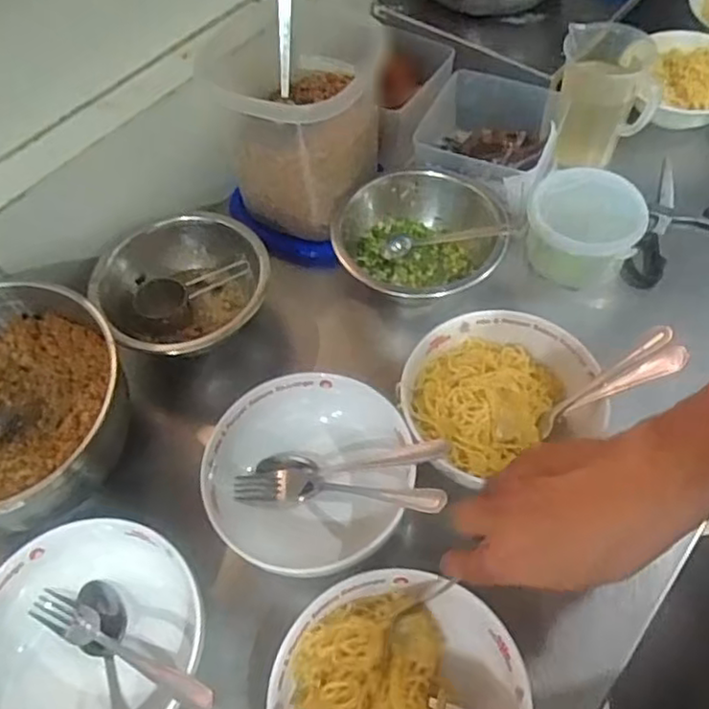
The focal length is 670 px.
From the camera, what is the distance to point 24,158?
61.2 cm

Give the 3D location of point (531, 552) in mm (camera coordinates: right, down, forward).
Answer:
(93, 104, 351)

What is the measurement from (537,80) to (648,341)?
1.156 ft

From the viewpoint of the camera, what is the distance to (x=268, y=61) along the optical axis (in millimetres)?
730

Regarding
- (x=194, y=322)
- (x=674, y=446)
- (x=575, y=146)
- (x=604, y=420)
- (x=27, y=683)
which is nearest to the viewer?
(x=674, y=446)

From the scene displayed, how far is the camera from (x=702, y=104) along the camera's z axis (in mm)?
801

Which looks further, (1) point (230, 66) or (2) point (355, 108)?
(1) point (230, 66)

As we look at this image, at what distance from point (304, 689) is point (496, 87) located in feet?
2.112

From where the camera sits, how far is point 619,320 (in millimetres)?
694

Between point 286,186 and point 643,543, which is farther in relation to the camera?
point 286,186

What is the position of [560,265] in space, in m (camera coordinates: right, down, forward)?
(0.215, -0.092, 0.694)

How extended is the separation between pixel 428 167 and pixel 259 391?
318 millimetres

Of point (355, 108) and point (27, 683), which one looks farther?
point (355, 108)

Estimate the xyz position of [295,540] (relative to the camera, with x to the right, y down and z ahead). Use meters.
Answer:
(-0.049, 0.154, 0.552)

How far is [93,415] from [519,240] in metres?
0.478

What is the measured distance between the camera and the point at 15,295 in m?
0.583

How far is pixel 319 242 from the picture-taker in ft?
2.404

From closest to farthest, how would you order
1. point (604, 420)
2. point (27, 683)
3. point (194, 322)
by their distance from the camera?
point (27, 683)
point (604, 420)
point (194, 322)

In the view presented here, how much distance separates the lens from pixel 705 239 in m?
0.724

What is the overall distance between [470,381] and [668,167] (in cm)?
42.1

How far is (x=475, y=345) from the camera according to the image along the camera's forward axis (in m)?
0.620

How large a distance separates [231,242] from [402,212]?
0.624 feet

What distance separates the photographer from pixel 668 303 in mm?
684
